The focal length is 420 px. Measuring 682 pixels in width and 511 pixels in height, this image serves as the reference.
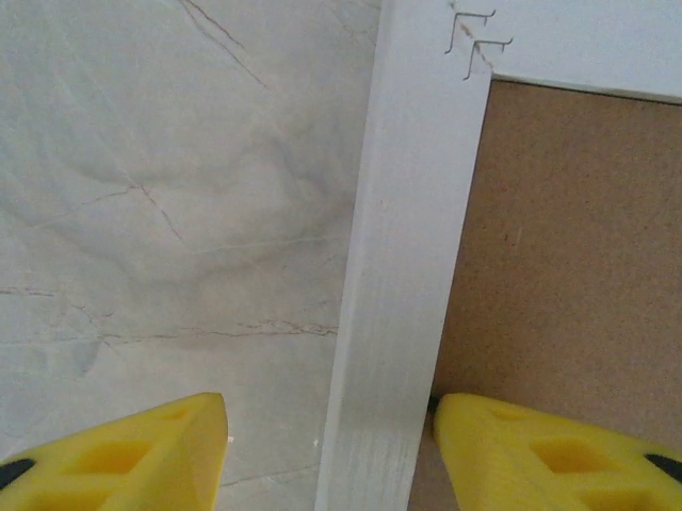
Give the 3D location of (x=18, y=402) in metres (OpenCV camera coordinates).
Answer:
(-0.084, 0.039, 0.109)

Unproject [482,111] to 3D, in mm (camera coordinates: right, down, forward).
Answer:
(24, -24, 69)

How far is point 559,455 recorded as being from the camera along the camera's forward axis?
71 millimetres

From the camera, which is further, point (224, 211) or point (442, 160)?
point (224, 211)

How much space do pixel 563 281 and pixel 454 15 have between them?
0.057 metres

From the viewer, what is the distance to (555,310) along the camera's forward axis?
0.089 meters

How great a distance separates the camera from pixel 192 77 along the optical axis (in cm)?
9.1

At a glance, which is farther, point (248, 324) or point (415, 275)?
point (248, 324)

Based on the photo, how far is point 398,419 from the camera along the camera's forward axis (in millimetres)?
84

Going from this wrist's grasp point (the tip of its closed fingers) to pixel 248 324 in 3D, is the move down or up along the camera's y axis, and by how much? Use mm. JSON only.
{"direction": "up", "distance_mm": 18}

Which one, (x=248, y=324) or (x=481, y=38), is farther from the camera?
(x=248, y=324)

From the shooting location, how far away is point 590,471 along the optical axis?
64 millimetres

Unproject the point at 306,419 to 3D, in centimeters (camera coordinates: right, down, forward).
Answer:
(-0.8, 4.4, 11.3)

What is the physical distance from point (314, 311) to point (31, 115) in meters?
0.078

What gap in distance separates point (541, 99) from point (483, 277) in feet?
0.117

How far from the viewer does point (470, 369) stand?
92 millimetres

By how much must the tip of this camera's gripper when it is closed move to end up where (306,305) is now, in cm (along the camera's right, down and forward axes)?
(-0.8, -2.3, 1.2)

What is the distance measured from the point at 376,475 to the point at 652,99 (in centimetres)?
8.9

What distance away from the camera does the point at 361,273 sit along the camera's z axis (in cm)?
7.6

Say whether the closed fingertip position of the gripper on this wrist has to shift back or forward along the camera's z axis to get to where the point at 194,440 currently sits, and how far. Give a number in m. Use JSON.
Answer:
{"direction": "back", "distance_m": 0.018}

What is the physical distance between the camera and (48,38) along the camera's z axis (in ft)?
0.289

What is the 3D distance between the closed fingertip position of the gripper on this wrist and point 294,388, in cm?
2.1

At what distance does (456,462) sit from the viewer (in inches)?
3.51

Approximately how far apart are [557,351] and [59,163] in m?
0.120
